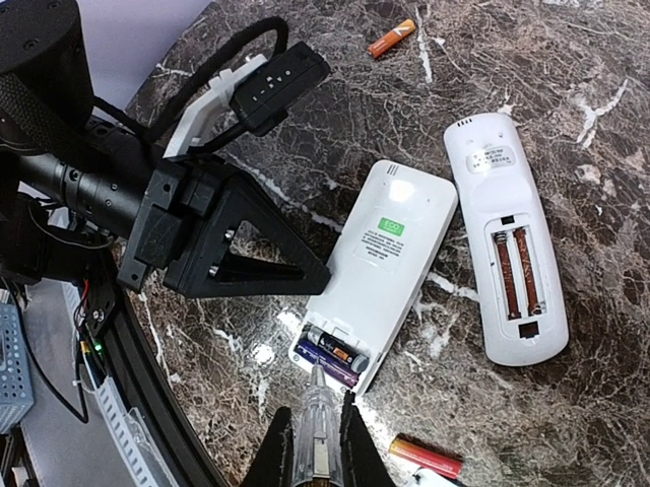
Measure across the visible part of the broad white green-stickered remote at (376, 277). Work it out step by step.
Actual size ≈ 5.5 cm
Endpoints: (330, 255), (416, 296)
Size in the image = √((416 - 330)² + (296 - 255)²) = 95 px
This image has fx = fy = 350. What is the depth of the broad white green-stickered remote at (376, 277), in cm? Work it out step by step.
Depth = focal length × actual size / size in the image = 350 × 5.5 / 95 = 20.3 cm
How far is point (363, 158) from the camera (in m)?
0.23
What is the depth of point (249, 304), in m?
0.25
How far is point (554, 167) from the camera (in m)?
0.17
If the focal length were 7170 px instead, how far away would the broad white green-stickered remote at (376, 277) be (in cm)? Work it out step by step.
Depth = focal length × actual size / size in the image = 7170 × 5.5 / 95 = 415.1 cm
